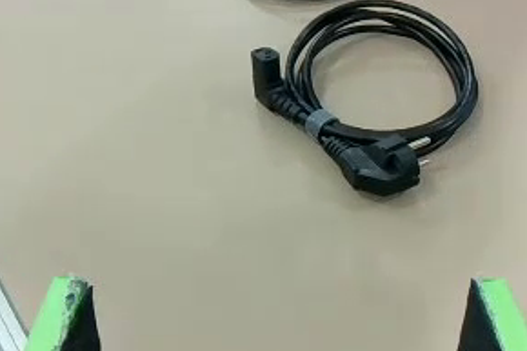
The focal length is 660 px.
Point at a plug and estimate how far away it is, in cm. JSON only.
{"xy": [382, 168], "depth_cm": 41.3}
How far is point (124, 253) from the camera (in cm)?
41.2
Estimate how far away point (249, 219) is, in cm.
42.0
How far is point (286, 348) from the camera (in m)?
0.360
